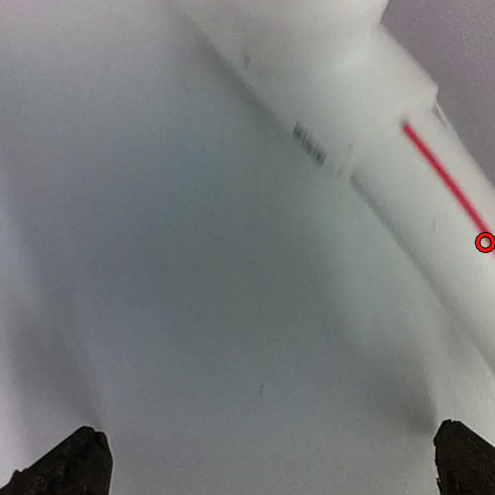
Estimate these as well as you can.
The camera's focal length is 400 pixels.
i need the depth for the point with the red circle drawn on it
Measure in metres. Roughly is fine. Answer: approx. 0.09m
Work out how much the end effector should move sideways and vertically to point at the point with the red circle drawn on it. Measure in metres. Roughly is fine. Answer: right: 0.05m, up: 0.05m
